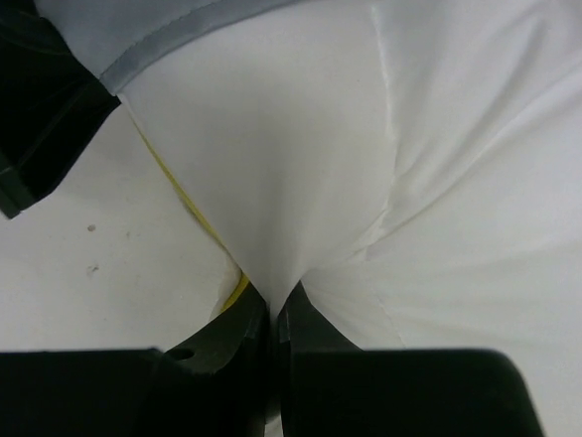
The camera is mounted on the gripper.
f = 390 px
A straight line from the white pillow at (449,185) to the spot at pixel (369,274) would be 6.7 centimetres long.
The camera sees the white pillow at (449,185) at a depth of 21.6 centimetres.
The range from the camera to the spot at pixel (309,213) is 21.9 centimetres.
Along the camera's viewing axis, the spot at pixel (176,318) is 24.7 centimetres out.
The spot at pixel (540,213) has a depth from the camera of 21.7 centimetres.
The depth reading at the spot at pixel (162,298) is 24.5 centimetres.
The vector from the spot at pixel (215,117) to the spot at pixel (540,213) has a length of 19.0 centimetres.
